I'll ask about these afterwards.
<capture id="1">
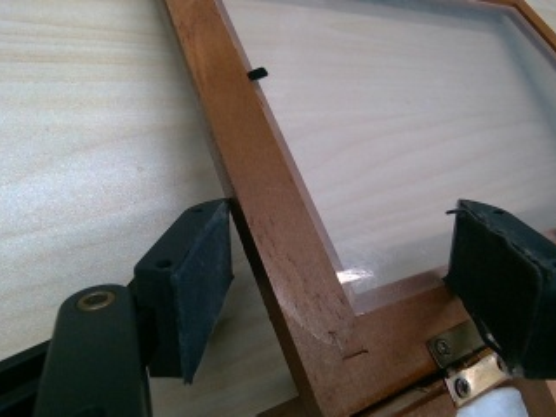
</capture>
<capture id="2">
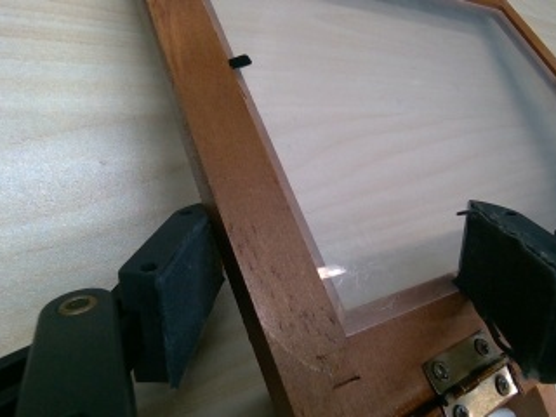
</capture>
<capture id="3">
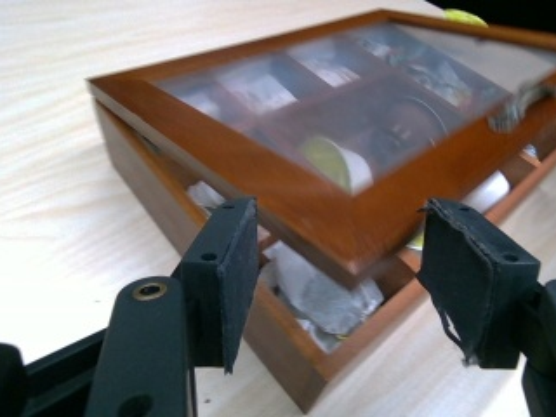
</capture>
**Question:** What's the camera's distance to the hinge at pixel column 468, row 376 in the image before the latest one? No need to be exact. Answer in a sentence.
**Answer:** I'd estimate 3 in.

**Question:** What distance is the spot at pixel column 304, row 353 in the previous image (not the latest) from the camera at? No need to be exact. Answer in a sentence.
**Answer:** That's 3 in.

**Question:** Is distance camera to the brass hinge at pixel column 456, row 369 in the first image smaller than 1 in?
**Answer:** No

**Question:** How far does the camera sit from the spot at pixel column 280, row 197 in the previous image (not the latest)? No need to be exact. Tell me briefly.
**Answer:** Roughly 3 in.

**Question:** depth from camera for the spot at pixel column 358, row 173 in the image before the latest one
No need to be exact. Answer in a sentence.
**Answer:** The depth is 6 in.

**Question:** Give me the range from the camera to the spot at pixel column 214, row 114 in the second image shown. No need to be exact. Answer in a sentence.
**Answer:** That's 3 in.

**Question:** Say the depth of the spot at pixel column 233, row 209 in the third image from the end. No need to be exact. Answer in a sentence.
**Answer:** The camera is 4 in from the spot at pixel column 233, row 209 in the third image from the end.

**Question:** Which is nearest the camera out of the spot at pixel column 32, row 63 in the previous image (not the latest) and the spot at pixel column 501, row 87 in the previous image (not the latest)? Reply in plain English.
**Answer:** Should be the spot at pixel column 32, row 63 in the previous image (not the latest).

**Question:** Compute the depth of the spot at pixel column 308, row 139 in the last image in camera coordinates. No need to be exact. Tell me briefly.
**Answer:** 7 in, roughly.

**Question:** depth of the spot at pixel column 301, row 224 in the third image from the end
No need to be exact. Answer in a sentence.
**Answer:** The depth is 4 in.

